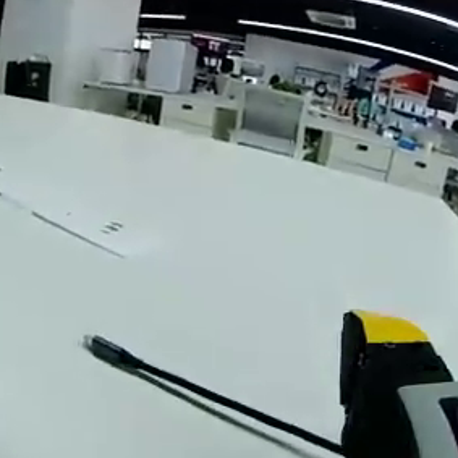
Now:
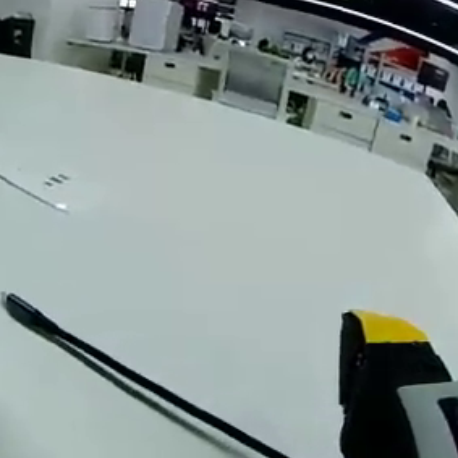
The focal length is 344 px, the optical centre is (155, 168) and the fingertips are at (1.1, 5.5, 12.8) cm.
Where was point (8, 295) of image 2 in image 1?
[93, 337]
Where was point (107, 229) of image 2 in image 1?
[165, 271]
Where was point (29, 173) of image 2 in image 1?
[83, 221]
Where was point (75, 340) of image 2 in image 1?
[160, 373]
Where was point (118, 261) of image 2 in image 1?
[181, 301]
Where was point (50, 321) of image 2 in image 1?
[136, 358]
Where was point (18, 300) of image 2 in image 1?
[104, 341]
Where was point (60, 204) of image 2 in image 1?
[118, 251]
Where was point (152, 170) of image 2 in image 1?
[195, 215]
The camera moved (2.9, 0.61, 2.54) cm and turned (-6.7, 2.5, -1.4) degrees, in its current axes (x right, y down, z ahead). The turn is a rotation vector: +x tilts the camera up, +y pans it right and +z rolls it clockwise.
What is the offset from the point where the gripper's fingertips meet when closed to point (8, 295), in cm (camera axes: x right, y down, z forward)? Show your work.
Same point in image 1: (93, 337)
Lens distortion: too large to triangulate
Estimated depth ≈ 15.3 cm
Right of the camera ≈ -7.4 cm
Down from the camera ≈ 6.4 cm
From the fingertips = (right, down, depth) − fingertips = (-7.4, 6.4, 15.3) − (1.1, 5.5, 12.8) = (-8.5, 0.9, 2.5) cm
If I closed now, would that point be between the fingertips? no
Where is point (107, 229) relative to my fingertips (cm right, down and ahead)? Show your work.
Same point in image 1: (165, 271)
Lens distortion: small
Corrected for the turn = (165, 271) rotated by (6.7, -2.5, 1.4) degrees = (148, 228)
Shift in x = 148 − 107 = 41 px
Pixels from centre = 148 − 155 = -7 px
Depth = (focal length × move right − pixels from centre × move ahead) / shift = (344 × 2.9 − (-7) × 2.54) / 41 = (997.6 − (-17.78)) / 41 = 1015.38 / 41 = 24.8 cm
Right of the camera = (x − centre x) × depth / focal length = (107 − 155) × 24.8 / 344 = -3.5 cm
Down from the camera = (y − centre y) × depth / focal length = (229 − 168) × 24.8 / 344 = 4.4 cm
From the fingertips = (right, down, depth) − fingertips = (-3.5, 4.4, 24.8) − (1.1, 5.5, 12.8) = (-4.6, -1.1, 12.0) cm
If I closed now, would that point be between the fingertips? no
